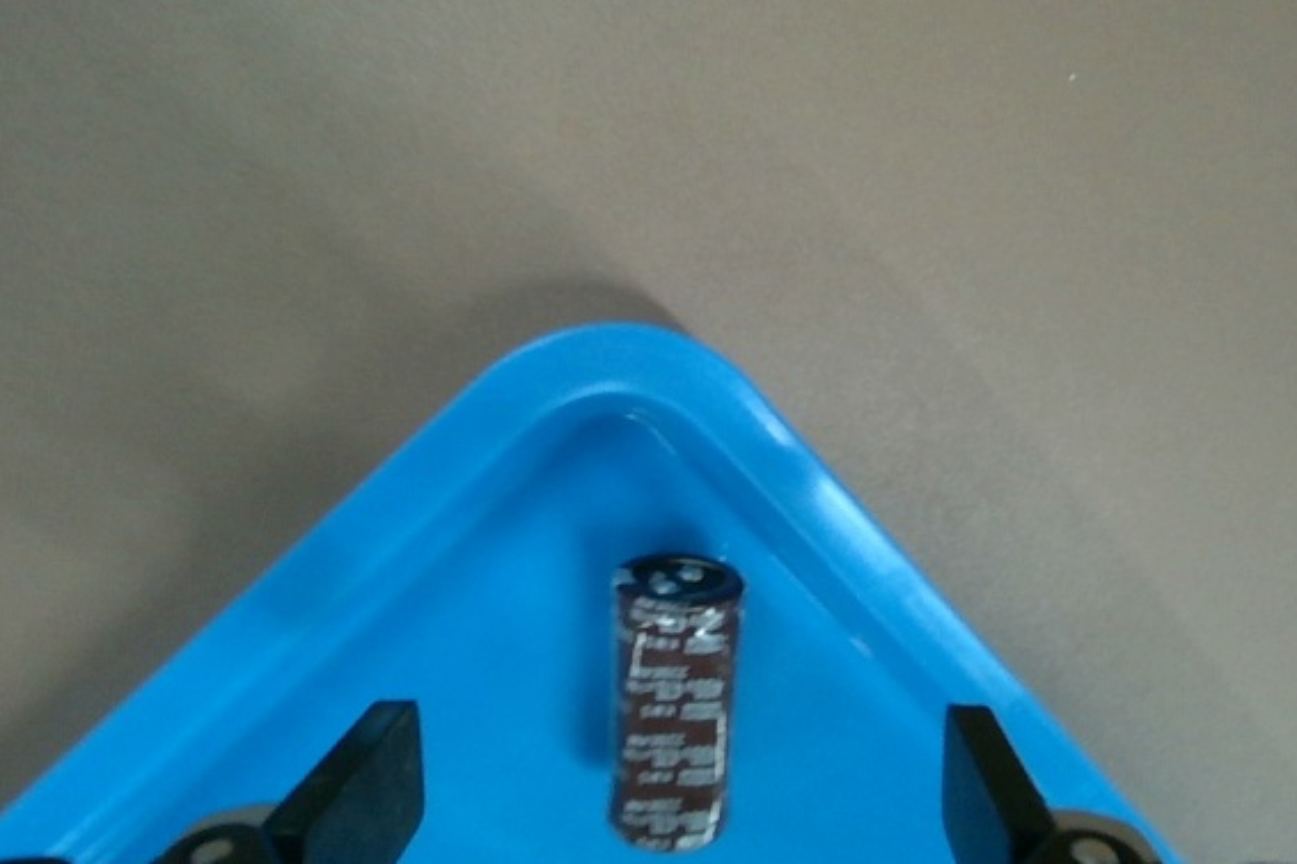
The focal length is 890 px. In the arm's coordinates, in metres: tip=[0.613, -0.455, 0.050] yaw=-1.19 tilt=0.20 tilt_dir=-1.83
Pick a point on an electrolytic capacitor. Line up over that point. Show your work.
Electrolytic capacitor: at (677, 603)
Spot straight below the gripper: (670, 686)
Gap right in the picture ≈ 0.002 m
Gap up in the picture ≈ 0.019 m
Picture right, in the arm's axes = (cos(yaw), sin(yaw)) = (cos(-1.19), sin(-1.19)) = (0.372, -0.928)
Picture up, in the arm's axes = (-sin(yaw), cos(yaw)) = (0.928, 0.372)
Move = gap right * picture right + gap up * picture up = 0.002 * (0.372, -0.928) + 0.019 * (0.928, 0.372) = (0.018, 0.005) m
Goal = tip + move = (0.613, -0.455) + (0.018, 0.005) = (0.631, -0.450) m
Length of the move = sqrt(0.018^2 + 0.005^2) = 0.019 m
Lined up to begin with (within 0.02 m)? 0.019 < 0.02, so yes
